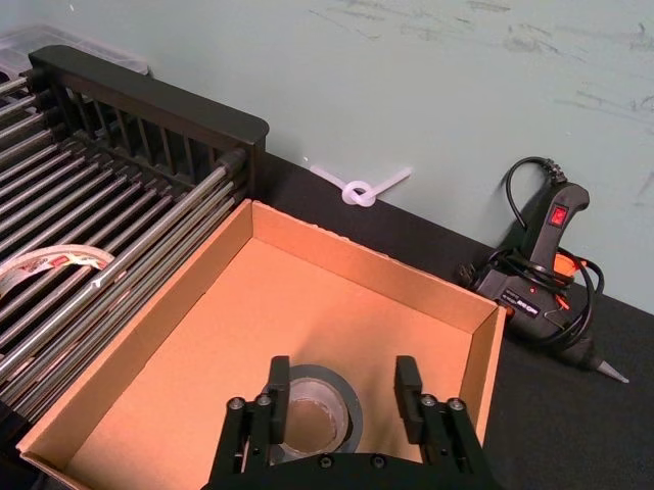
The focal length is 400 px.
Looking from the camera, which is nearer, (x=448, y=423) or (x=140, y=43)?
(x=448, y=423)

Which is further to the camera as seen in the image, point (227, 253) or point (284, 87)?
point (284, 87)

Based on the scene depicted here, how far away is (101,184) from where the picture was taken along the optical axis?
0.343 meters

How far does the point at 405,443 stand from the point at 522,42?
9.97 inches

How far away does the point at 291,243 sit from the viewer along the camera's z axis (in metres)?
0.314

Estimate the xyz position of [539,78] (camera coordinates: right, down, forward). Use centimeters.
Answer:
(13.2, -11.0, 25.2)

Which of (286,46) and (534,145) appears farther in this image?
(286,46)

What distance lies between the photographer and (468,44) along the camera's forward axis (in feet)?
0.849

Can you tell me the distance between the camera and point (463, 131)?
0.979 ft

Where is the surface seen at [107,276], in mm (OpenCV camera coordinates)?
(-112, 13, 203)

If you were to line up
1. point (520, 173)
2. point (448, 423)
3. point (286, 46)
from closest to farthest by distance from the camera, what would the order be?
point (448, 423) < point (520, 173) < point (286, 46)

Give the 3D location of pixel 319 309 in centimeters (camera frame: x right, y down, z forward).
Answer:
(-0.7, 4.3, 29.2)

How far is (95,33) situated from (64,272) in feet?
0.968

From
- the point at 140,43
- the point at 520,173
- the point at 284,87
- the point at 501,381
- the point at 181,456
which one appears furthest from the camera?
the point at 140,43

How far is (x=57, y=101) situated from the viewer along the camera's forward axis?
1.126 ft

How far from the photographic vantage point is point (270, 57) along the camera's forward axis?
0.339m

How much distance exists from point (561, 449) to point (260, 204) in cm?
25.8

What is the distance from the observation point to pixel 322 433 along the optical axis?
23.6 centimetres

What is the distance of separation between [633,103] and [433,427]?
22.6cm

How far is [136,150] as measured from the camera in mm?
354

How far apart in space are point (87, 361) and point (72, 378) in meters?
0.010

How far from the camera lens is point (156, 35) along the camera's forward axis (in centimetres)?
38.6

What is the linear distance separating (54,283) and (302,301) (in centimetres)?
17.4
